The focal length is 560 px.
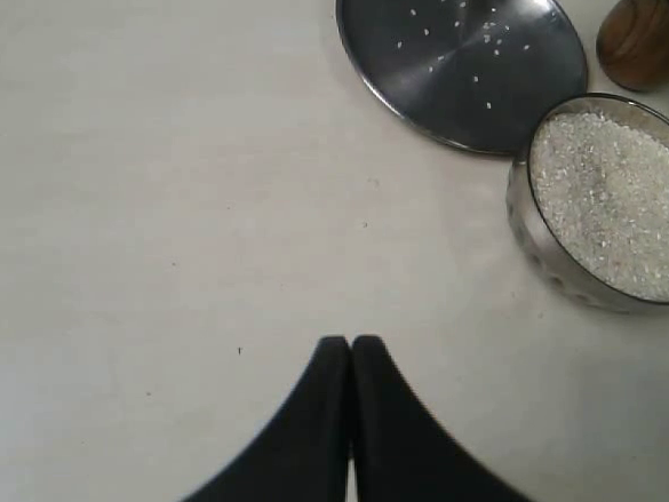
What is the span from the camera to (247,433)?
29.3 centimetres

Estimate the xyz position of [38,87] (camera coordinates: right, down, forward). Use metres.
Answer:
(-0.176, -0.097, 0.337)

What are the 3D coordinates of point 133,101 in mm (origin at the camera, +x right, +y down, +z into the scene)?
(-124, -93, 348)

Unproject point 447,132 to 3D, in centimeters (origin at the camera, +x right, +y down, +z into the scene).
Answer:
(7.8, -8.2, 38.6)

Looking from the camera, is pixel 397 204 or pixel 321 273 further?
pixel 397 204

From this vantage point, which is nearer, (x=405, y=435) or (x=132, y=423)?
(x=405, y=435)

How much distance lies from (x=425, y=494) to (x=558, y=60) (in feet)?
1.467

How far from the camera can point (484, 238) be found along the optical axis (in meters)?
0.372

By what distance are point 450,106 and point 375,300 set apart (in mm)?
160

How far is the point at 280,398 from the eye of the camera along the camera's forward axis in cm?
30.4

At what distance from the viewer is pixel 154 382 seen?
29.2cm

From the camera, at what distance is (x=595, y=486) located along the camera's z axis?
0.327 metres

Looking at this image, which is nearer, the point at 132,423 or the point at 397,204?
the point at 132,423

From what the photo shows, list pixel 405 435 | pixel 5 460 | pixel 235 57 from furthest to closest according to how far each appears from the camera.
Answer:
pixel 235 57 > pixel 5 460 > pixel 405 435

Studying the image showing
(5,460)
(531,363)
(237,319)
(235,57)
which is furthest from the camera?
(235,57)

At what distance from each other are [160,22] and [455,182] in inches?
8.87

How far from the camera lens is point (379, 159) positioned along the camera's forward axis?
376mm

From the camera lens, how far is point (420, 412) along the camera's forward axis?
86 millimetres

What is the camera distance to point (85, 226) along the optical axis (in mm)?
313

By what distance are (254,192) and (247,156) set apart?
2.6cm

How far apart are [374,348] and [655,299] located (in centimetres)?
26.5

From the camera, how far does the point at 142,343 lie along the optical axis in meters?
0.297

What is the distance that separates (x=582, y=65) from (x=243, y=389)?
0.355 m
